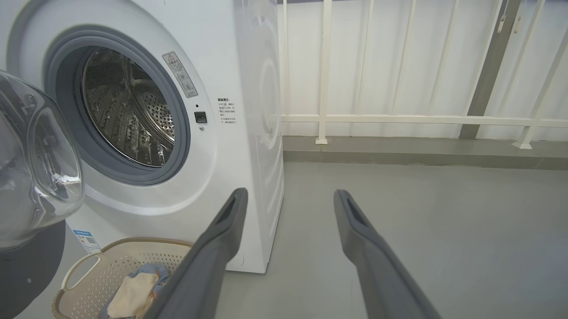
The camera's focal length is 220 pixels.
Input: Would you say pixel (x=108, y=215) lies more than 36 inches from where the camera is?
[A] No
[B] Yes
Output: [A] No
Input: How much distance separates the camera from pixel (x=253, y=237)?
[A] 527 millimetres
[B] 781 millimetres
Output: [A] 527 millimetres
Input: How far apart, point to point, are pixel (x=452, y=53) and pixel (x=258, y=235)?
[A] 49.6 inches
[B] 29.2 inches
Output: [A] 49.6 inches
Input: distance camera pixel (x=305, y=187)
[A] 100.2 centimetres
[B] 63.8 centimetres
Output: [A] 100.2 centimetres
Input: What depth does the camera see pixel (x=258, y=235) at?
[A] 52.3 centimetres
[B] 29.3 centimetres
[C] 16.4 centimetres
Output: [A] 52.3 centimetres
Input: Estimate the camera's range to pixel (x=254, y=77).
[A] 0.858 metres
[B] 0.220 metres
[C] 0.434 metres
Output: [C] 0.434 metres
